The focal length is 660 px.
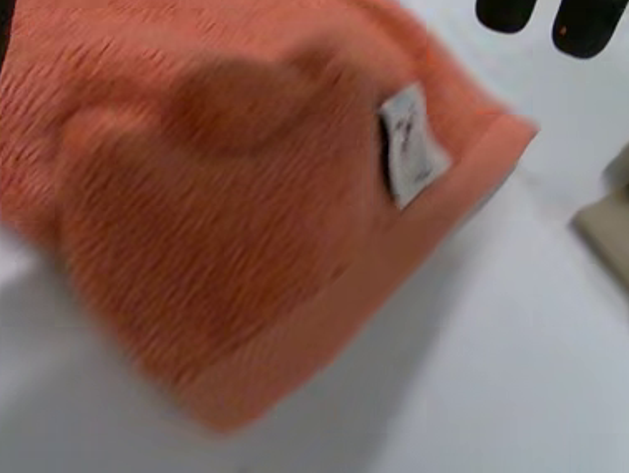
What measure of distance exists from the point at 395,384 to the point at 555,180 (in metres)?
0.151

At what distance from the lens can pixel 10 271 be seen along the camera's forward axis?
15.5 centimetres

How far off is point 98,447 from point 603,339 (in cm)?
17.7

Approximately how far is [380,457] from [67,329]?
83 mm

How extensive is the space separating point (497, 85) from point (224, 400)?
23.3 centimetres

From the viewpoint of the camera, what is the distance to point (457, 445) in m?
0.181

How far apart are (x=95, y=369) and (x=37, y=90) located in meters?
0.074

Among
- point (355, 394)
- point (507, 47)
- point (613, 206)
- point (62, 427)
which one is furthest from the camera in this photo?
point (507, 47)

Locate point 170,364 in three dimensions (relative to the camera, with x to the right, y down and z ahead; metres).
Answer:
(-0.033, 0.029, 0.151)

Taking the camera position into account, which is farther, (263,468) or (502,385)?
(502,385)

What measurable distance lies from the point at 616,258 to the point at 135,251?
0.192 metres

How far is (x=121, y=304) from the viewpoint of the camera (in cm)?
15.2

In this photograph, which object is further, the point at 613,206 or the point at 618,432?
the point at 613,206

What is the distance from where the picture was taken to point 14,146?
0.164m

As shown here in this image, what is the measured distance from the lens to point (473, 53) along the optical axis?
334 mm

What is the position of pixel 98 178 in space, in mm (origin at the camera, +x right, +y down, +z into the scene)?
(-51, -14, 155)

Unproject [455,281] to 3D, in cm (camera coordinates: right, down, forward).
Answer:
(4.7, 1.5, 22.1)

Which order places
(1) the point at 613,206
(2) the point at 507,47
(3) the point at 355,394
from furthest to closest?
(2) the point at 507,47 > (1) the point at 613,206 > (3) the point at 355,394

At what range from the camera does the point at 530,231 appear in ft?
0.844

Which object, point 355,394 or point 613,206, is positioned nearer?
point 355,394

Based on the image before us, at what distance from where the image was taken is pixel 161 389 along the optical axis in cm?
15.3

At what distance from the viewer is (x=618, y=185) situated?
31.2cm

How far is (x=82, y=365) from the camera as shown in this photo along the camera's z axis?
14.9 centimetres
